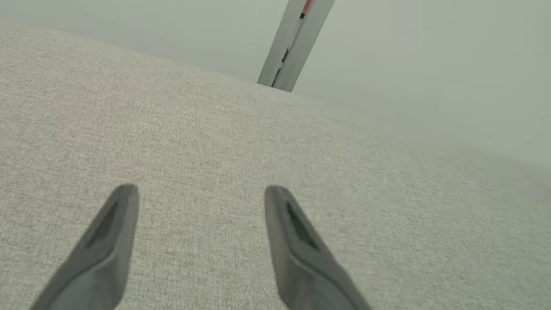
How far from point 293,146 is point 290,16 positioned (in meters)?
0.450

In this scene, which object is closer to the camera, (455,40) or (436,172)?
(436,172)

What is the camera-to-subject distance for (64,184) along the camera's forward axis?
208mm

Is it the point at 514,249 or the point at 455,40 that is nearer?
the point at 514,249

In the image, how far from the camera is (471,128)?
939 millimetres

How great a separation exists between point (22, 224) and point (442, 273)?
273 mm

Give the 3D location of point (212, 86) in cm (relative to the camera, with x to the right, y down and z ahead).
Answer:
(-6.7, -7.4, 40.5)

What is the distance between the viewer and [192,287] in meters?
0.193

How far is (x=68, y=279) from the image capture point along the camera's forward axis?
0.066 metres

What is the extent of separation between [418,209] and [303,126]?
127 mm

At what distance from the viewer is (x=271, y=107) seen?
0.412m

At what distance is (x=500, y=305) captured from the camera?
11.12 inches

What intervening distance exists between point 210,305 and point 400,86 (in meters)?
0.745

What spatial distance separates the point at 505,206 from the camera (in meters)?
0.410

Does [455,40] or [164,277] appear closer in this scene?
[164,277]

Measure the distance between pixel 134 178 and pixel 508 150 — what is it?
978mm

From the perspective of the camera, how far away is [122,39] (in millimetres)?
671

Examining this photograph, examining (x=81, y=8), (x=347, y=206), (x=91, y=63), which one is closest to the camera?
(x=347, y=206)

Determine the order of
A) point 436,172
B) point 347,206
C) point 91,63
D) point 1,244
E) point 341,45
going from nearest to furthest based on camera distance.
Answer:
point 1,244 → point 347,206 → point 91,63 → point 436,172 → point 341,45

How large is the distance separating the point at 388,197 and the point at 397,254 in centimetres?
6.4

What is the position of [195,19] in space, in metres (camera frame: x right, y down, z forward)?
(-0.143, -0.246, 0.685)

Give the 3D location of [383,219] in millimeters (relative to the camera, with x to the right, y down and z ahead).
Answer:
(80, 49, 308)

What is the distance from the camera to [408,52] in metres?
0.809
